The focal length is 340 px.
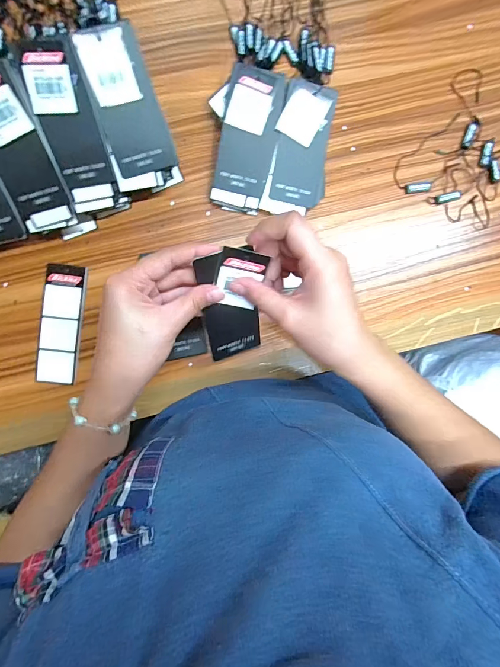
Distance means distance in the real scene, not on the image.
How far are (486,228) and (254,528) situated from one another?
1.287ft

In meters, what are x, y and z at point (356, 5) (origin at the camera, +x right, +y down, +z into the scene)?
(0.114, -0.350, 0.358)

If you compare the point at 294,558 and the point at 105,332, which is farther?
the point at 105,332

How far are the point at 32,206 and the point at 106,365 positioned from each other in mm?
181

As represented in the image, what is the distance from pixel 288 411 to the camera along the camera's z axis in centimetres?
27.3

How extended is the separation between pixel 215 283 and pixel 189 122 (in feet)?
0.657

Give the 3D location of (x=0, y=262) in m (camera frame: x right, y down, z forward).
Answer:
(-0.251, -0.071, 0.338)

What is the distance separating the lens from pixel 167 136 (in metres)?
0.311

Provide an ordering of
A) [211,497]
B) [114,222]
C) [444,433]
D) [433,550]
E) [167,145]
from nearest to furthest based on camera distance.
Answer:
[433,550], [211,497], [444,433], [167,145], [114,222]

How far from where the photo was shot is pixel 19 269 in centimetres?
34.1

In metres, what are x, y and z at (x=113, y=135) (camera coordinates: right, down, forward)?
(-0.122, -0.176, 0.299)

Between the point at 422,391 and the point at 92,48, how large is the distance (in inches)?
15.37

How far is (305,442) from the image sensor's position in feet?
0.763

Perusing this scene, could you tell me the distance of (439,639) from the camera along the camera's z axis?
0.138m

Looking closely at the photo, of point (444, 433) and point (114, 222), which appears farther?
point (114, 222)

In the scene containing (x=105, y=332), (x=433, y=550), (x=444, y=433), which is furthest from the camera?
(x=444, y=433)

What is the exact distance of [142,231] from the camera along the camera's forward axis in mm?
348

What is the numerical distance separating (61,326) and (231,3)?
0.379 meters

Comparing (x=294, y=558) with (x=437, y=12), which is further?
(x=437, y=12)

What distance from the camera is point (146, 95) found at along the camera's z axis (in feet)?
0.958

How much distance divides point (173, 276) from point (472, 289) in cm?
33.2

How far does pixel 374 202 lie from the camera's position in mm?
368

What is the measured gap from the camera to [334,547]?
177 mm
